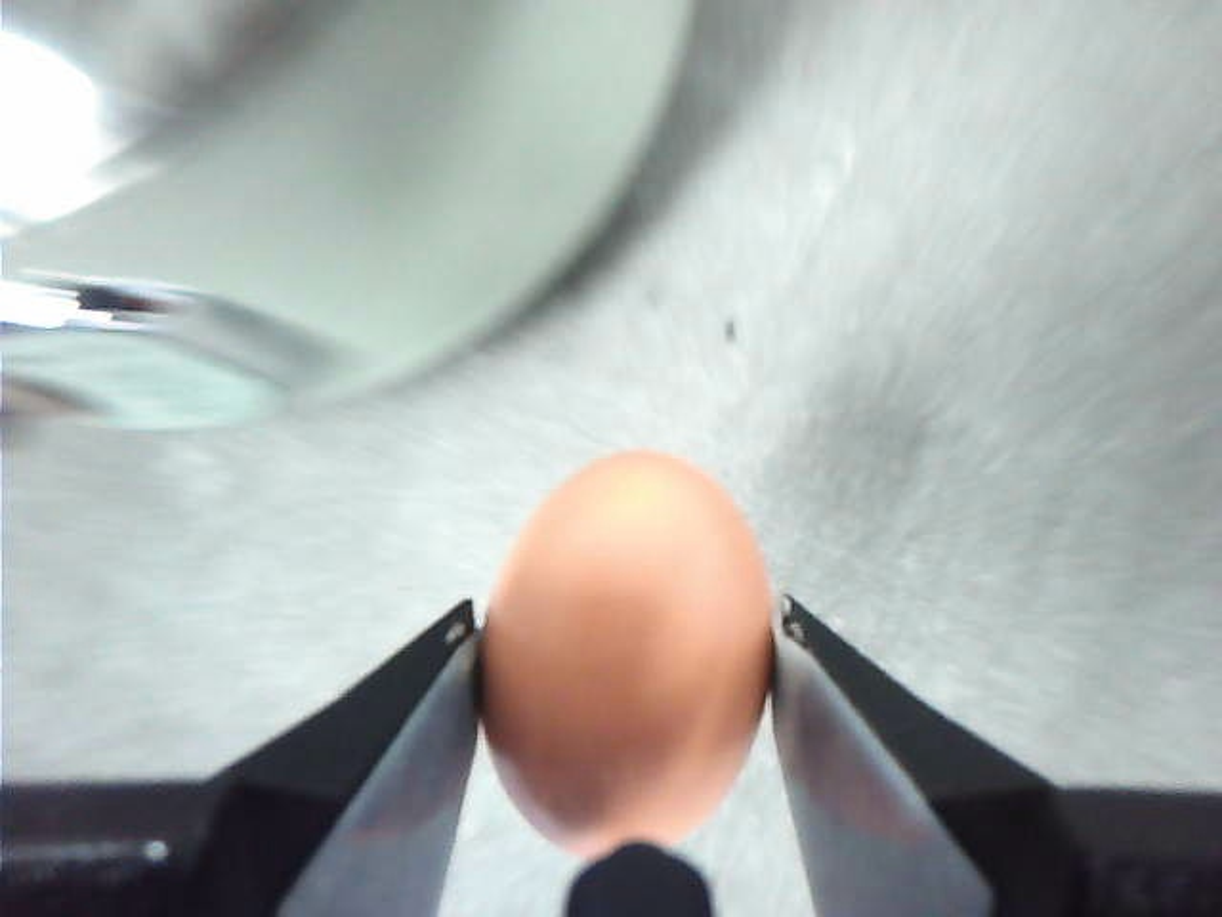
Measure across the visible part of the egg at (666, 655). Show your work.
Actual span ~ 3.9 cm
Opposite edges: (482, 655), (770, 655)
Span in the image = 770 - 482 = 288 px
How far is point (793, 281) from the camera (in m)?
0.243
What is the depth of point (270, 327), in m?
0.172
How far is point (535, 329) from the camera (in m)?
0.252
